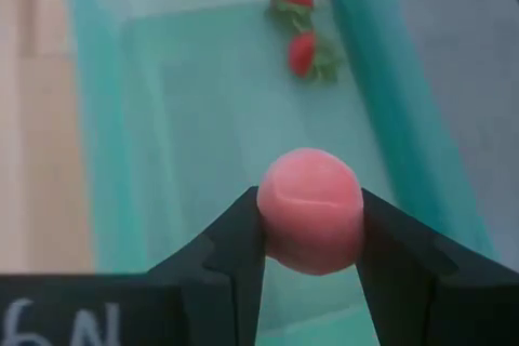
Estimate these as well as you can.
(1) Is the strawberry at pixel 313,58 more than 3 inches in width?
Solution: no
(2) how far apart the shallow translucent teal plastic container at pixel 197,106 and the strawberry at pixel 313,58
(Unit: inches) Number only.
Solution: 3.4
